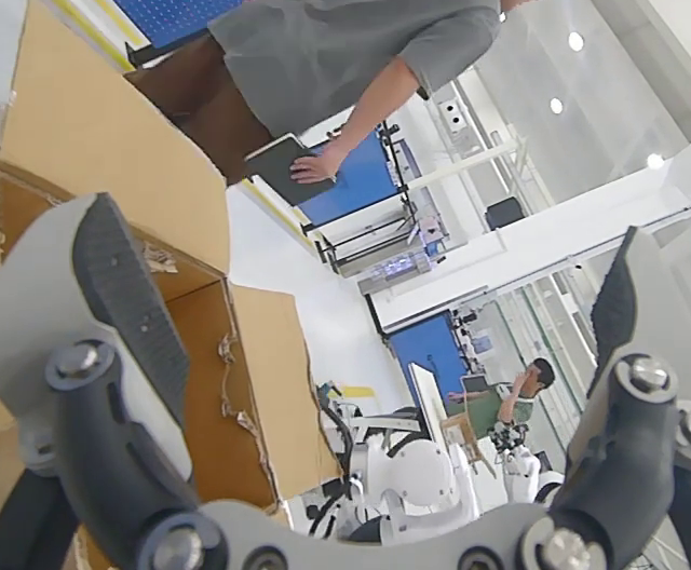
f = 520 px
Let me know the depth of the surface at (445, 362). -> ~6.40 m
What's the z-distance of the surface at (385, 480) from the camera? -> ~0.66 m
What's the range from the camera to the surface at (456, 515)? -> ~0.63 m
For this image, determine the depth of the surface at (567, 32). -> ~6.02 m
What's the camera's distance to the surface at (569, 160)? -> ~6.62 m
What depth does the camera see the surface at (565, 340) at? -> ~7.36 m
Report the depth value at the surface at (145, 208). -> ~0.43 m
